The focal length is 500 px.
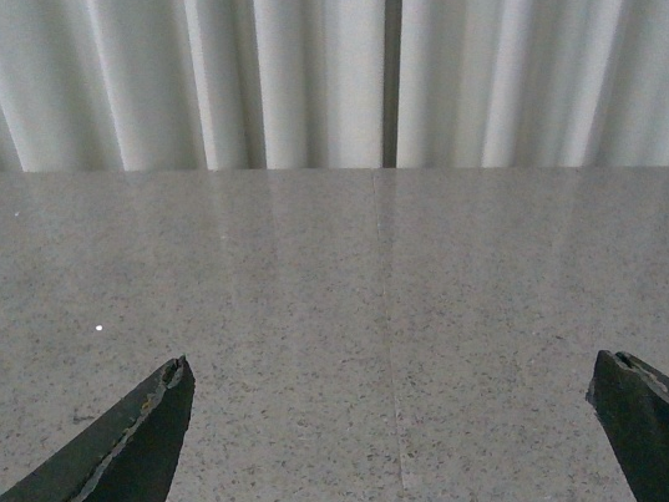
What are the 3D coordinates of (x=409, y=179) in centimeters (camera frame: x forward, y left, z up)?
(61.7, -9.3, 8.8)

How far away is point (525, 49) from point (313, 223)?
1.110 feet

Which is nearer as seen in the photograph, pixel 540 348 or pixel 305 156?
pixel 540 348

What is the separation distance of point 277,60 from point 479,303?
1.319 feet

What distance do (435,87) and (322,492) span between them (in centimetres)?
51.7

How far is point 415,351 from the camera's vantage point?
340 millimetres

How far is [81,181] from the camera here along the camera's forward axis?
24.81 inches

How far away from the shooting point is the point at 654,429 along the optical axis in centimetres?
8.2

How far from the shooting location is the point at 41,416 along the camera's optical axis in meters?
0.296

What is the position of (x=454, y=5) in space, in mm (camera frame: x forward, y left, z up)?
(584, -141, 289)

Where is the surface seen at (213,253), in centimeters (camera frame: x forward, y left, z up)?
(46.5, 11.3, -0.2)

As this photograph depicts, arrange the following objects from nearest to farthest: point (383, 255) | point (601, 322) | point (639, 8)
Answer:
1. point (601, 322)
2. point (383, 255)
3. point (639, 8)

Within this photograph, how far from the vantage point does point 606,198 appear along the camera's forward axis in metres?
0.564

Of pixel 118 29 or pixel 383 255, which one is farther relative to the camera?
pixel 118 29

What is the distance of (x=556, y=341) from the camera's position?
34.6cm

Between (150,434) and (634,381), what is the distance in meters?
0.084

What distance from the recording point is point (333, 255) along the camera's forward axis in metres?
0.456

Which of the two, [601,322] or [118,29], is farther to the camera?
[118,29]

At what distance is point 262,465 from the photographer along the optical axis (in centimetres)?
26.3

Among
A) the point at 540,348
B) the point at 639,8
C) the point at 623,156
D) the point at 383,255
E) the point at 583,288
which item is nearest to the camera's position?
the point at 540,348

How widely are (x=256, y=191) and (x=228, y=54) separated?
18.5 cm

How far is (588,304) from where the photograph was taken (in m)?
0.383

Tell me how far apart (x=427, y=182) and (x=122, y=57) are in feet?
1.325
